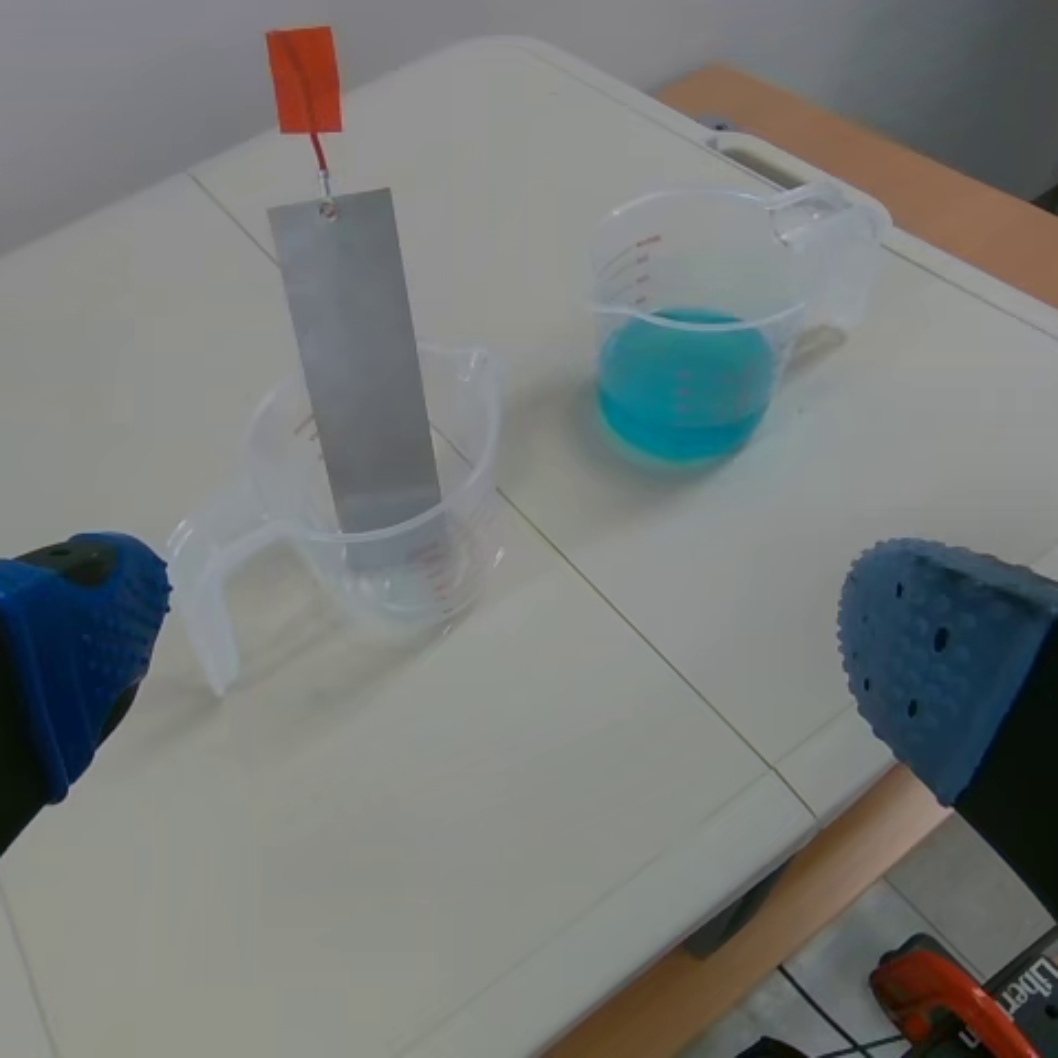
If the handle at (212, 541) were moved halfway toward the blue solution, would it then be right of the blue solution in the camera's view?
No
If we want the blue solution and the handle less likely to touch, which way should the blue solution be nudged sideways in the picture, left or right?
Right
